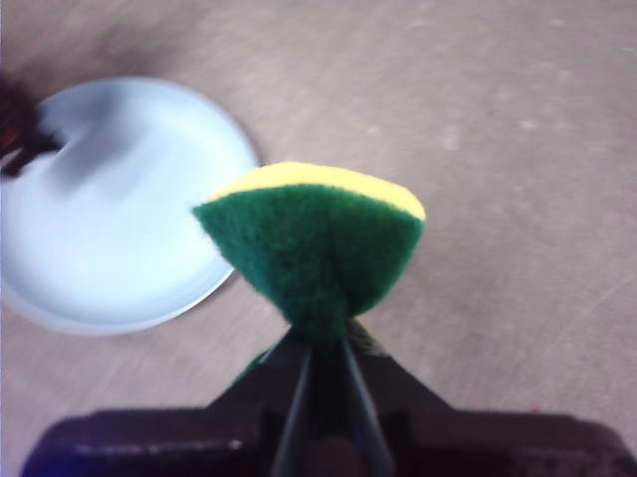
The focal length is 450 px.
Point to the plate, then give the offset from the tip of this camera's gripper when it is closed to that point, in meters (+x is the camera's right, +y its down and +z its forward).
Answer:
(109,239), offset (-0.161, -0.024, 0.202)

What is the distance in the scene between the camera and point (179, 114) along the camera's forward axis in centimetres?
36.8

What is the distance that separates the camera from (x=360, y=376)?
0.091 metres

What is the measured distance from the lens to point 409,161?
410mm

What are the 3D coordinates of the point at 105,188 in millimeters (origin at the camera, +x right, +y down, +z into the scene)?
(-170, -38, 347)

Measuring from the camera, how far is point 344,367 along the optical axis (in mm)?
102

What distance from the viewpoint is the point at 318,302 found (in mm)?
103

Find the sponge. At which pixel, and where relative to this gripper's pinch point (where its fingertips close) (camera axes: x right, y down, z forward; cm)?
(318, 249), offset (-0.1, -2.3, -3.6)

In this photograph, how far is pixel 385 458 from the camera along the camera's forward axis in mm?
69

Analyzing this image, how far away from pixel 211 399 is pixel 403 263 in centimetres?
25.8

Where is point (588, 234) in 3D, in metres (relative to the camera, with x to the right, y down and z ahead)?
(0.242, -0.003, 0.417)

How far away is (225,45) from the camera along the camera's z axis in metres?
0.415

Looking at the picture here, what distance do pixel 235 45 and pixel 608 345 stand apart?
0.424m

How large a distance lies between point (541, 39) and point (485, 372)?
0.362 metres

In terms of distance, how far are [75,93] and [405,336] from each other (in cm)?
31.8

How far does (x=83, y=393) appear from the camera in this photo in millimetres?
307

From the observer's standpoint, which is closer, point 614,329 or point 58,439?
point 58,439

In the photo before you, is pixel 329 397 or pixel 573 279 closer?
pixel 329 397

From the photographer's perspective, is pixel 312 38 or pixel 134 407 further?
pixel 312 38
